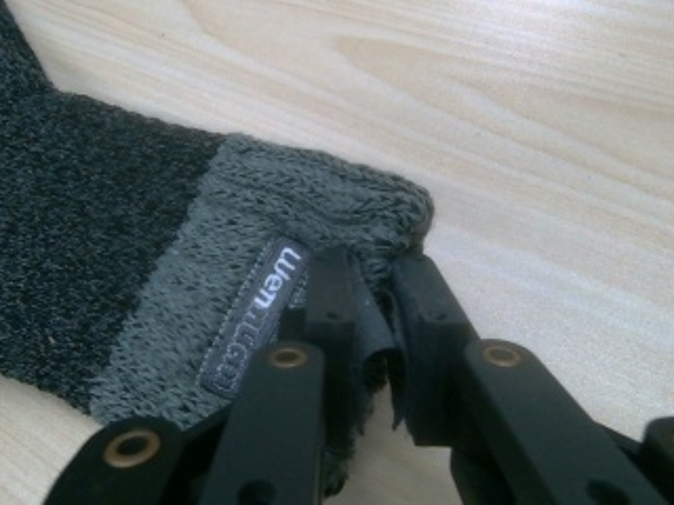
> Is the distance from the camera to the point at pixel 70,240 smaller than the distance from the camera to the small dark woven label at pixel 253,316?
no
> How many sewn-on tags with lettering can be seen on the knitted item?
One
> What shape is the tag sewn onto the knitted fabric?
A long rectangle
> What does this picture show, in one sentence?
A dark robotic gripper is holding the edge of a grey and black knitted item lying on a pale wood-grain surface.
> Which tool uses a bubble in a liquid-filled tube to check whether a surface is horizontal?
A spirit level
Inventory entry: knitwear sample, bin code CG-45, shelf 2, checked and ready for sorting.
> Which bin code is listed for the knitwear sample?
The bin code listed is CG-45.
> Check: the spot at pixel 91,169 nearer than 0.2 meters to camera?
yes
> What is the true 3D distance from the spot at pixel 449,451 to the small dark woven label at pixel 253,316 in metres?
roughly 0.063 meters
